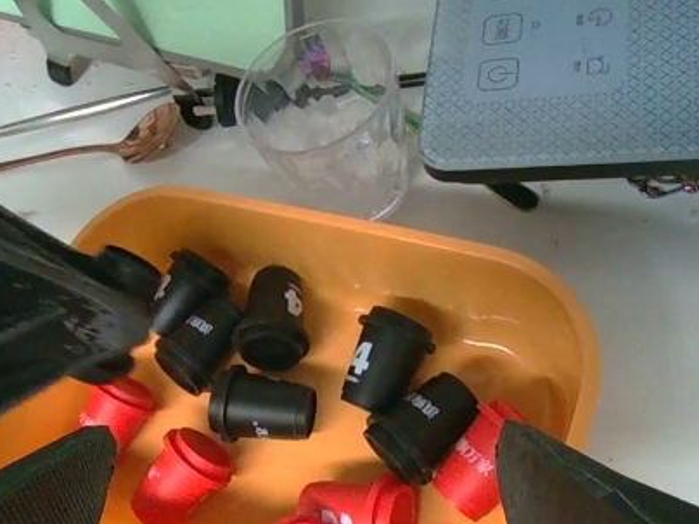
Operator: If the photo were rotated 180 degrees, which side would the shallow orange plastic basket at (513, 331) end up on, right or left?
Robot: left
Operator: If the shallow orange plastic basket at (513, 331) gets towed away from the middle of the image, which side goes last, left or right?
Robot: left
